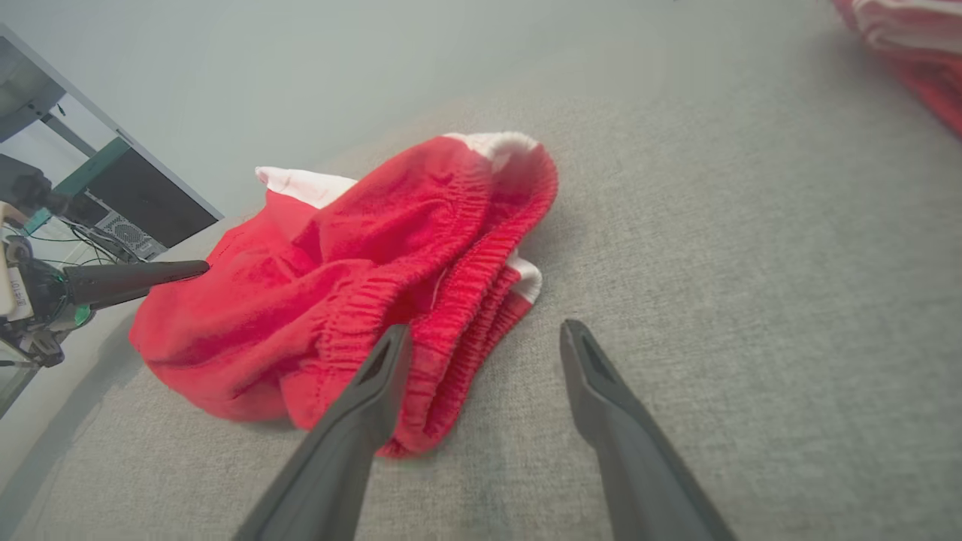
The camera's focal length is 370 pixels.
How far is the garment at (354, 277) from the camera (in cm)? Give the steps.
Real size ≈ 13.9 cm
Edge pixels: (261, 419), (448, 135)
Size in the image = √((448 − 261)² + (419 − 135)²) = 340 px
Distance = focal length × real size ÷ size in the image = 370 × 13.9 ÷ 340 = 15.1 cm
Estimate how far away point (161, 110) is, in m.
0.681
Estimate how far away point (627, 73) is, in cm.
21.4
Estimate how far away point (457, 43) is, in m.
0.575
